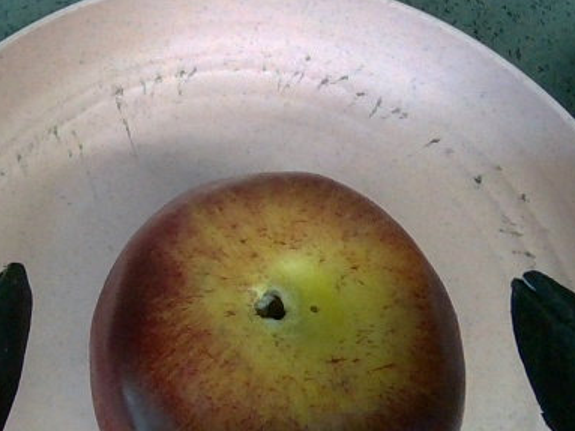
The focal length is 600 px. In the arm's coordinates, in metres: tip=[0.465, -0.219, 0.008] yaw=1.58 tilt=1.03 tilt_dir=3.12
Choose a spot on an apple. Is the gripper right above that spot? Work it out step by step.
Apple: pixel (279, 343)
Where the gripper would land: (260, 294)
Error right in the picture ≈ 0.003 m
Error up in the picture ≈ -0.008 m
Picture right, in the arm's axes = (cos(yaw), sin(yaw)) = (cos(1.58), sin(1.58)) = (-0.009, 1.000)
Picture up, in the arm's axes = (-sin(yaw), cos(yaw)) = (-1.000, -0.009)
Move = error right · picture right + error up · picture up = 0.003 · (-0.009, 1.000) + (-0.008) · (-1.000, -0.009) = (0.008, 0.003) m
Goal = tip + move = (0.465, -0.219) + (0.008, 0.003) = (0.473, -0.216) m
Distance to move = √(0.008² + 0.003²) = 0.009 m
Lined up (within 0.02 m)? 0.009 < 0.02, so yes
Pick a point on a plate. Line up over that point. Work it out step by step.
Plate: pixel (182, 95)
Where the gripper would land: (260, 294)
Error right in the picture ≈ -0.014 m
Error up in the picture ≈ 0.084 m
Picture right, in the arm's axes = (cos(yaw), sin(yaw)) = (cos(1.58), sin(1.58)) = (-0.009, 1.000)
Picture up, in the arm's axes = (-sin(yaw), cos(yaw)) = (-1.000, -0.009)
Move = error right · picture right + error up · picture up = -0.014 · (-0.009, 1.000) + 0.084 · (-1.000, -0.009) = (-0.084, -0.015) m
Goal = tip + move = (0.465, -0.219) + (-0.084, -0.015) = (0.381, -0.234) m
Distance to move = √((-0.084)² + (-0.015)²) = 0.085 m
Lined up before moving (within 0.02 m)? 0.085 ≥ 0.02, so no
